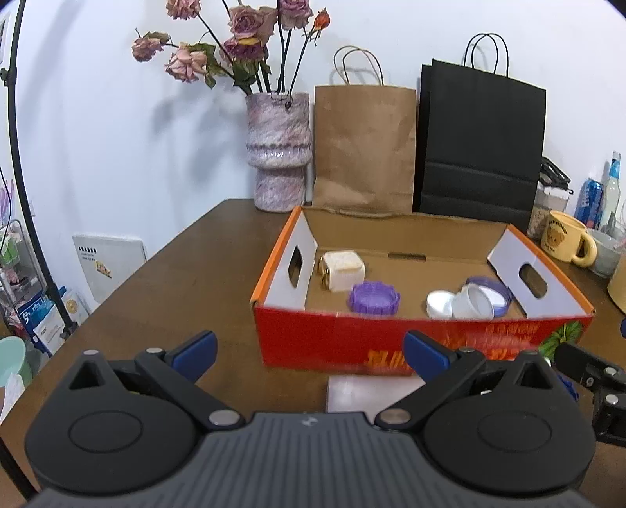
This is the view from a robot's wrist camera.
The camera sees pixel (x=495, y=282) at a depth of thirty-four centimetres.
The photo places pixel (x=512, y=286) at a depth of thirty-three centimetres.
Pixel (x=82, y=140) lies at roughly sixty-nine centimetres from the camera.
The camera depth at pixel (x=453, y=140) is forty-six centimetres.
